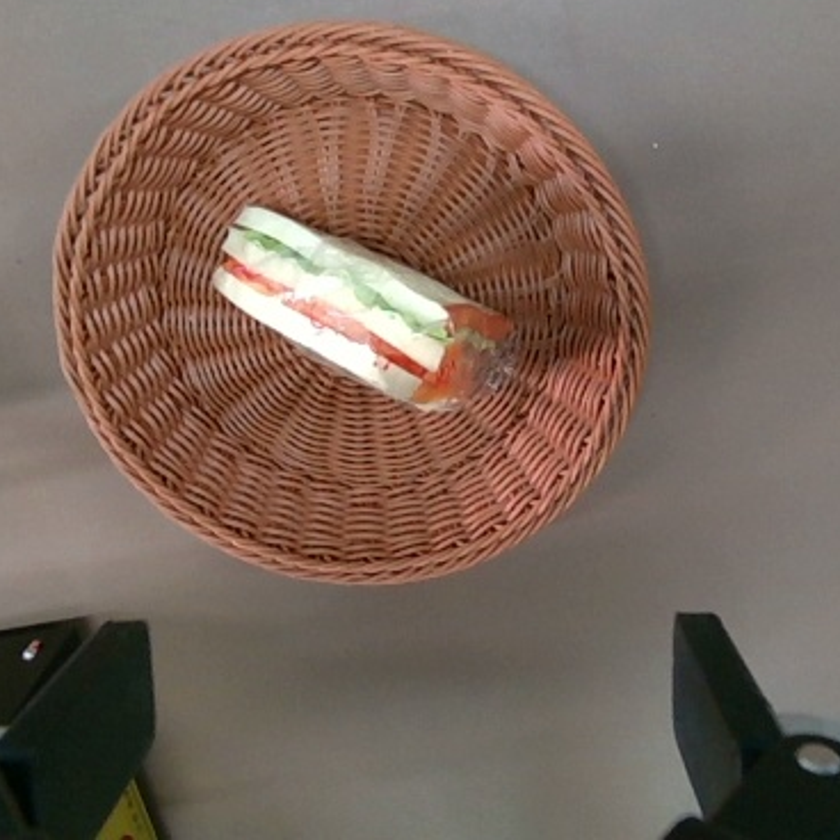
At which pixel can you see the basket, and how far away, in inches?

(352, 544), 19.4 inches

